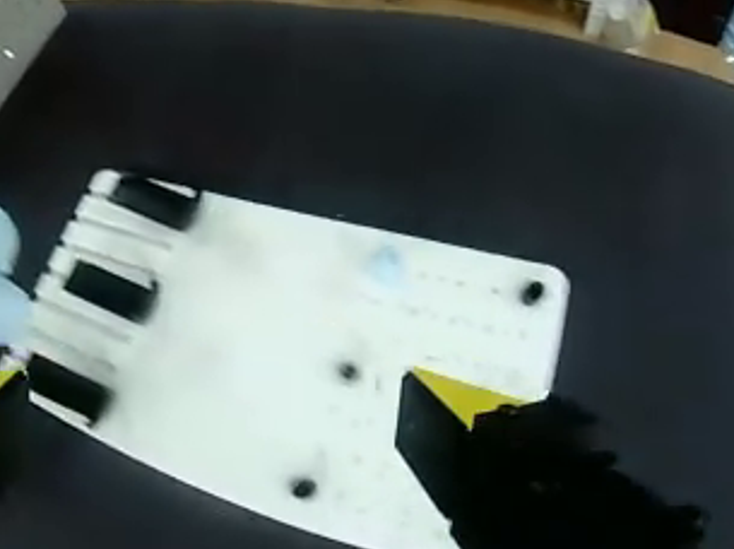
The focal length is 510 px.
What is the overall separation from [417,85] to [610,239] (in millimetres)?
158

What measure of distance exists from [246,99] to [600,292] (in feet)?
0.840

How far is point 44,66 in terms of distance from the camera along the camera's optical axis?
356mm

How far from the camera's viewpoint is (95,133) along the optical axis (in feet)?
1.051

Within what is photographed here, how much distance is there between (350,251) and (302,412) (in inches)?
3.48

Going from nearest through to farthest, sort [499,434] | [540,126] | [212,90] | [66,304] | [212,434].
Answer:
1. [499,434]
2. [212,434]
3. [66,304]
4. [540,126]
5. [212,90]

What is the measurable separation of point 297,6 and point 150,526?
1.227 feet

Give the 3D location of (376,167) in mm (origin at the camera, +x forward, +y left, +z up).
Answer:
(298, -7, 63)

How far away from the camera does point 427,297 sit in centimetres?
26.3

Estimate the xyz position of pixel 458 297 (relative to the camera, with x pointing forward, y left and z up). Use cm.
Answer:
(26.2, -4.8, -1.2)

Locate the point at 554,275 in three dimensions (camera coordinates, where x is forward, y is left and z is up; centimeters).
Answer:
(26.3, -10.2, -0.3)

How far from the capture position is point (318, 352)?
255mm

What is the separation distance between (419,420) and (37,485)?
248 millimetres

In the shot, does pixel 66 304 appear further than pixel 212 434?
Yes

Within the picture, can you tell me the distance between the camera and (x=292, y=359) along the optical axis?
0.254m

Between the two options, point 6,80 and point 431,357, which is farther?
point 6,80

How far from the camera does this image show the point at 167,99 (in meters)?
0.328

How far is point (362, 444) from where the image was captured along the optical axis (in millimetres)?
238

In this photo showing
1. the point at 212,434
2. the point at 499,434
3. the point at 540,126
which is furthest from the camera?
the point at 540,126

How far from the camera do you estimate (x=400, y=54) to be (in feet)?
1.088

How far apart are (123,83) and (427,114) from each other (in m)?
0.230

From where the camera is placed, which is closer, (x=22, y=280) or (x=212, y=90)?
(x=22, y=280)

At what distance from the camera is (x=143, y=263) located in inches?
10.81
